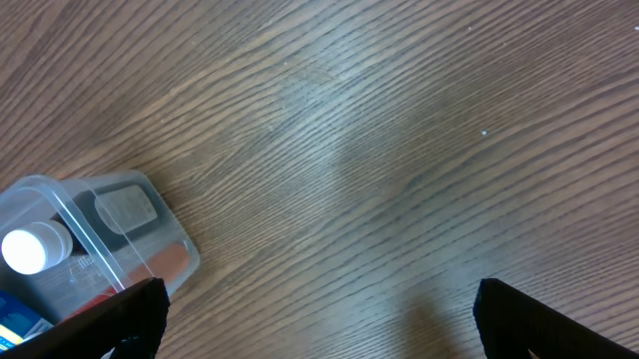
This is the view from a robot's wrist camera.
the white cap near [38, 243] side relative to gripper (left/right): Left.
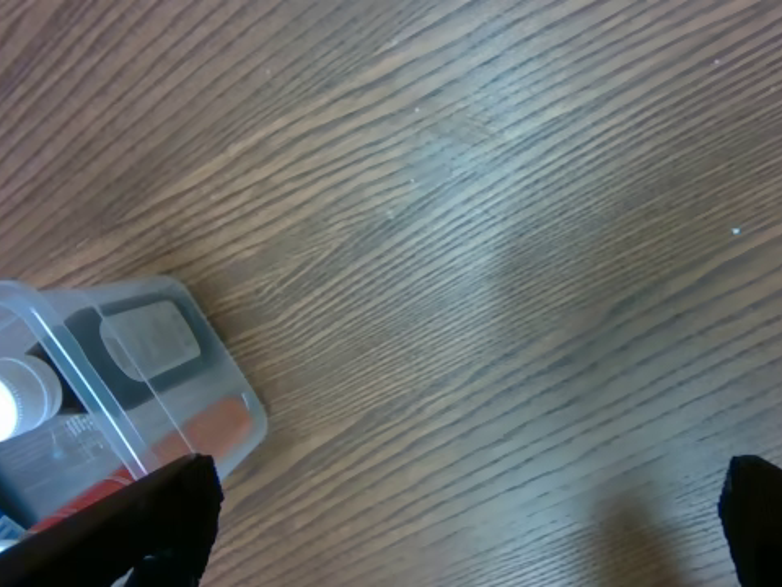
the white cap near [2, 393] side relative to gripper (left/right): Left.
